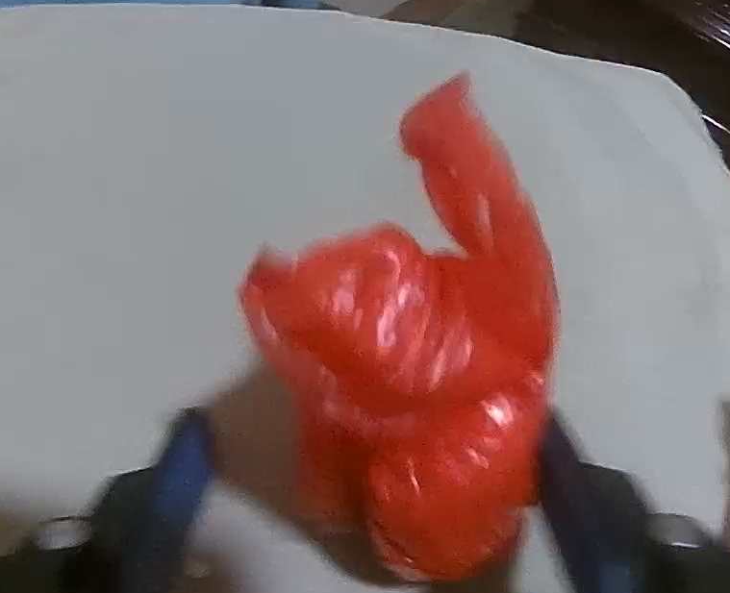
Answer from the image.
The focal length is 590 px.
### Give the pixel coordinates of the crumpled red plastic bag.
(416, 387)

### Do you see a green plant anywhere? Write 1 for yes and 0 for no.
0

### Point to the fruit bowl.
fruit bowl not visible

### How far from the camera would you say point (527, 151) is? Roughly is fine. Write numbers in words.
two hundred twenty millimetres

